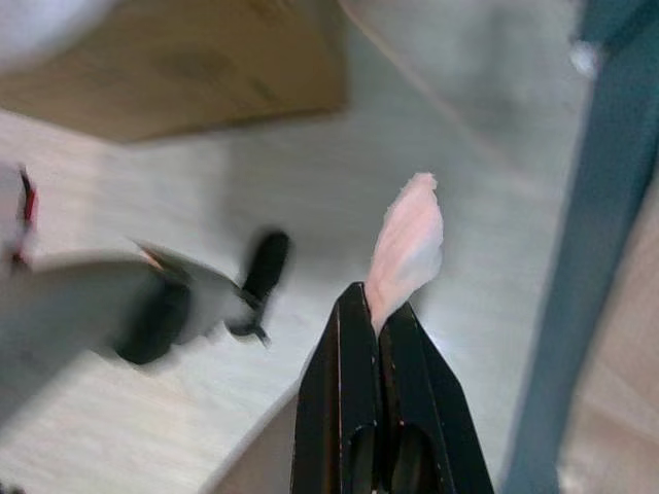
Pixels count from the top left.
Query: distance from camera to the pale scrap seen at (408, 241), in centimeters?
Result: Approximately 8.3 cm.
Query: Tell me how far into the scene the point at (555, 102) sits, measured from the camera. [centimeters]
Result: Approximately 55.5 cm.
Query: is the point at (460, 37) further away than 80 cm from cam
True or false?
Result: False.
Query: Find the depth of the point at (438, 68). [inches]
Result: Approximately 23.3 in.
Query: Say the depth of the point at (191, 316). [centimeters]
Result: Approximately 37.2 cm.
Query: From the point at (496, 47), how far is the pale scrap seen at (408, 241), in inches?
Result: Approximately 23.5 in.
